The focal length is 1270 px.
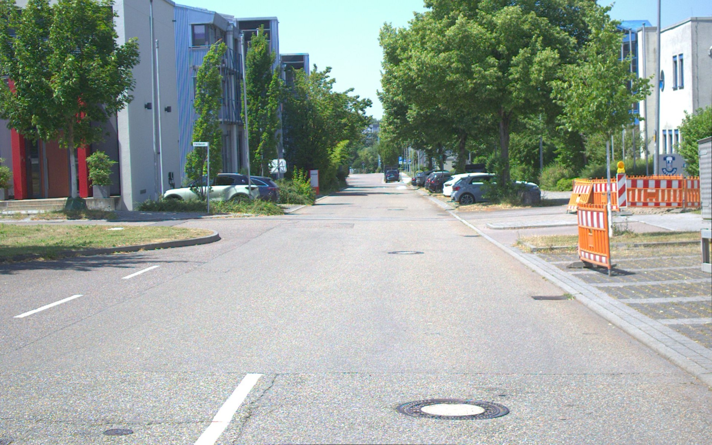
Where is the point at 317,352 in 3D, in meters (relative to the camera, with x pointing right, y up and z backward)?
(-0.34, -1.25, -11.88)

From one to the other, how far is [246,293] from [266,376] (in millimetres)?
7582

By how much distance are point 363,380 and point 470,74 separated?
4114 cm

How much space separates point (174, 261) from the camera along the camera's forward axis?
24.4m

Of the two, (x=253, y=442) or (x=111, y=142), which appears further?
(x=111, y=142)

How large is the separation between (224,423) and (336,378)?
6.94 ft

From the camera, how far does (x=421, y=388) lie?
32.3ft

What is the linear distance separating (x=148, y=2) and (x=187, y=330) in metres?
42.0

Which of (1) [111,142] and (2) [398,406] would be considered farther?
(1) [111,142]

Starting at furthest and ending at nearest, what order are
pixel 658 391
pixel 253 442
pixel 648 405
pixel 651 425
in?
pixel 658 391
pixel 648 405
pixel 651 425
pixel 253 442

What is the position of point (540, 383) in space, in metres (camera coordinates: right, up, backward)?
(1.50, -1.32, -10.20)

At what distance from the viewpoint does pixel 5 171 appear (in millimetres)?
51565

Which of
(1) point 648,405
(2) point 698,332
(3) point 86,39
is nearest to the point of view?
(1) point 648,405

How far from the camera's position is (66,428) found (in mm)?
8231

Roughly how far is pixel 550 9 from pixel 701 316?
3866cm

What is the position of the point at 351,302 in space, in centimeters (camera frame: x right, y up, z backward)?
(-3, -111, -1676)

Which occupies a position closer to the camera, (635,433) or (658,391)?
(635,433)

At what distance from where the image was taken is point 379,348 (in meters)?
12.3

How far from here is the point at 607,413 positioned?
28.8 feet

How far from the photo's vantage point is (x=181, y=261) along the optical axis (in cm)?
2439

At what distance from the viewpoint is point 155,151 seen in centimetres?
5421

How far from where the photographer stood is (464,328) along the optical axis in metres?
13.8

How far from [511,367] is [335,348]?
1.99m
